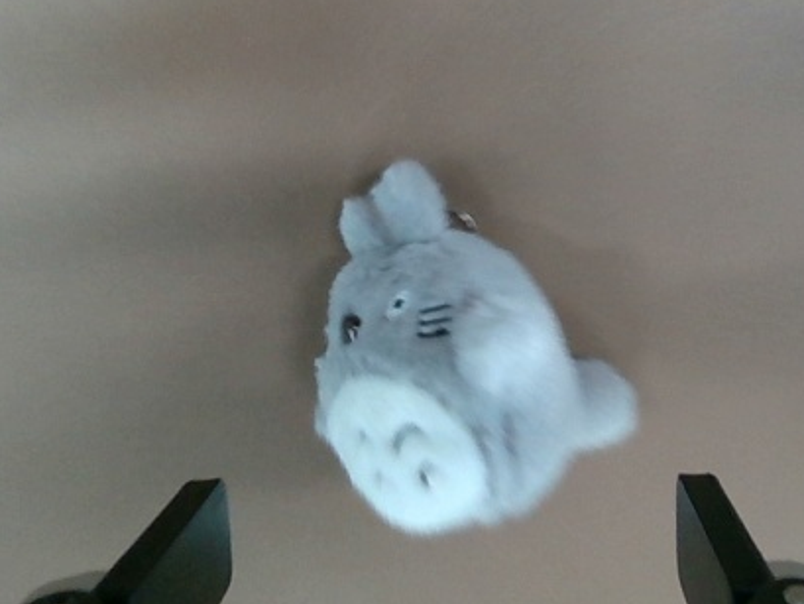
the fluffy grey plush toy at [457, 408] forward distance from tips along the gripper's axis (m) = 0.028
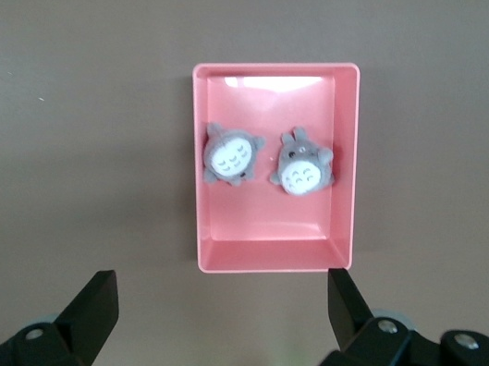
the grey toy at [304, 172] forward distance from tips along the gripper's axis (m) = 0.400
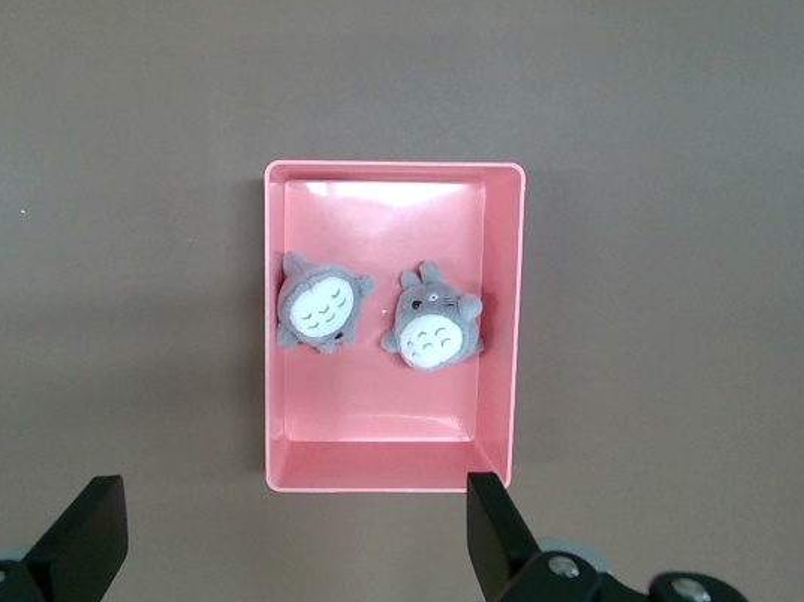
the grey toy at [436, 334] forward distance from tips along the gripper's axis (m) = 0.413
